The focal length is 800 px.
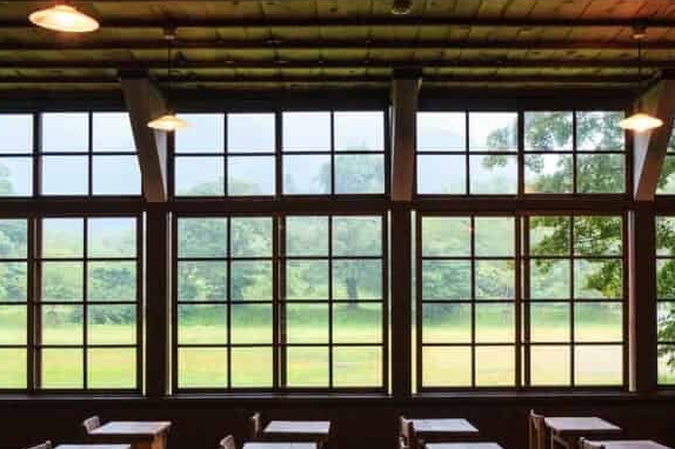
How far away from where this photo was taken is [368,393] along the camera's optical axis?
818 cm

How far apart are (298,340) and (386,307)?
0.98 meters

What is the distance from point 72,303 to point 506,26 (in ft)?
16.9

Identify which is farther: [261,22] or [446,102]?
[446,102]

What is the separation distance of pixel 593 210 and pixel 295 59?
3482mm

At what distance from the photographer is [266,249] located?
8.46 m

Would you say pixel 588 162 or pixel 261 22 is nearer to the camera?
pixel 261 22

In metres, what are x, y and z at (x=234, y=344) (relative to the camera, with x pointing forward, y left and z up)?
(8.34, 1.07, -1.26)

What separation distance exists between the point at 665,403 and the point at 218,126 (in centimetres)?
546

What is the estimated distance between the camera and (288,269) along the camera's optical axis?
27.6 feet

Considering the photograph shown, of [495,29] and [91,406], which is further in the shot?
[91,406]

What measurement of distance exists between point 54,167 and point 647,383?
658cm

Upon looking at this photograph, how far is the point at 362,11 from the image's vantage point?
635 centimetres

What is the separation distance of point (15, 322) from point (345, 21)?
4737 mm

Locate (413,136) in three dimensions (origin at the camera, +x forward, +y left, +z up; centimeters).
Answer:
(797, -75, 86)

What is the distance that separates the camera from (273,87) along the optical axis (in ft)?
27.5

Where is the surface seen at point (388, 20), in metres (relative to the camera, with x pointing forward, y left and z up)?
(6.50, -0.41, 1.62)

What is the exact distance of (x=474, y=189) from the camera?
27.8ft

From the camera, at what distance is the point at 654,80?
796 cm

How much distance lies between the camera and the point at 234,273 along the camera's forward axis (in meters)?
8.44

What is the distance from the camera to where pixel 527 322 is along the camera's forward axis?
27.2 feet
